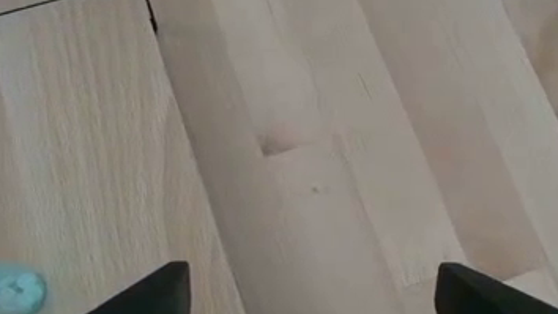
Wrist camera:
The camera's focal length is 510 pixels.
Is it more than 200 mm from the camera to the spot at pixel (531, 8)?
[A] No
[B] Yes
B
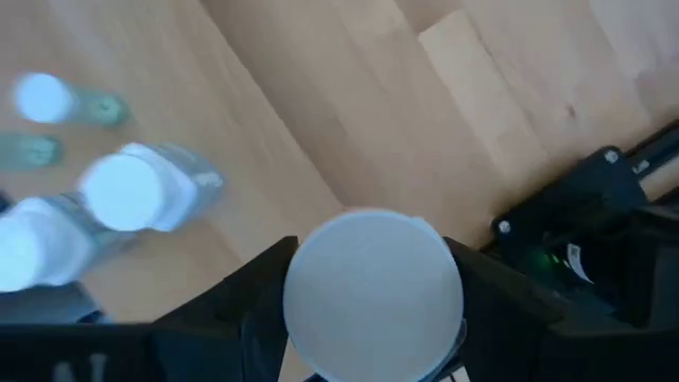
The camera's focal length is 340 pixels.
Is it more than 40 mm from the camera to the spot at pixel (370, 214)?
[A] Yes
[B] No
A
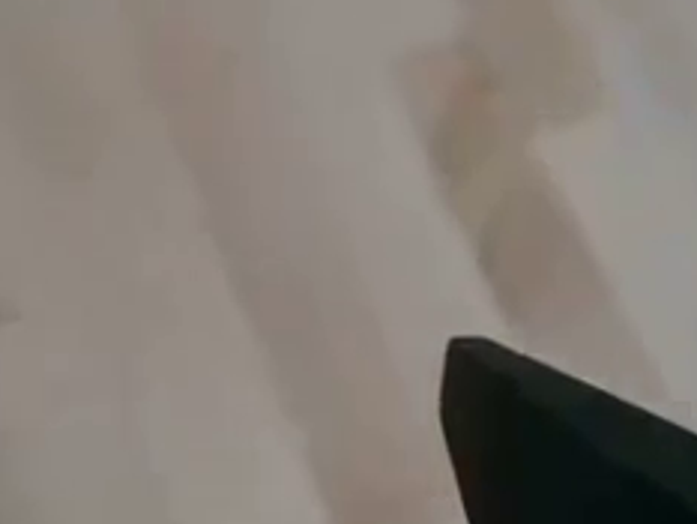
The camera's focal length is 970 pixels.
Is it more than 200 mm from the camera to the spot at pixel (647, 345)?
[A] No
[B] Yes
B
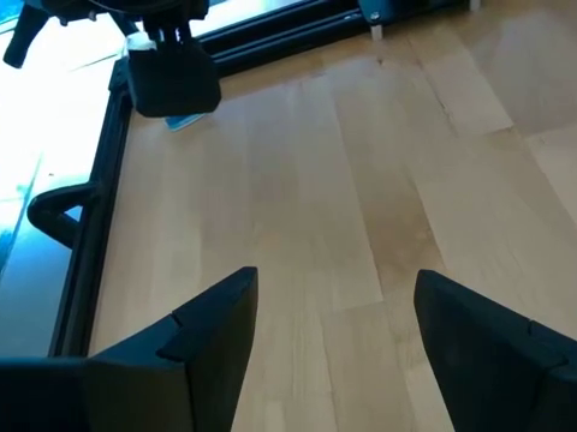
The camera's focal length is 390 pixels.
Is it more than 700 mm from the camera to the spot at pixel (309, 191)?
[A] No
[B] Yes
A
